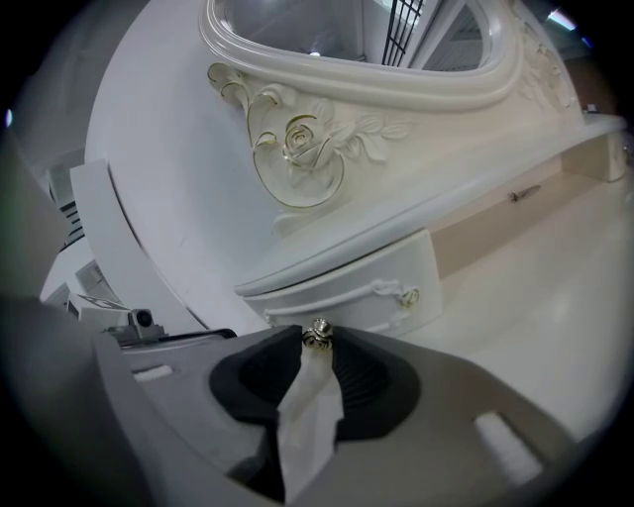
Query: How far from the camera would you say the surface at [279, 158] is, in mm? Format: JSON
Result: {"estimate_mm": 187}
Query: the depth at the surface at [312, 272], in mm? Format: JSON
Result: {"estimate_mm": 91}
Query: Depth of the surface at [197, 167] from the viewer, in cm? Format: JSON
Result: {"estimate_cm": 25.3}
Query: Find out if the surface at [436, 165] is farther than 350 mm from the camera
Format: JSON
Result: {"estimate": false}
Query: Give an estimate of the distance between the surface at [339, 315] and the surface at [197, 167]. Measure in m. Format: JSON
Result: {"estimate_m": 0.401}
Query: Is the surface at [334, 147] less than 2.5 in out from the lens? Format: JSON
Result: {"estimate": false}
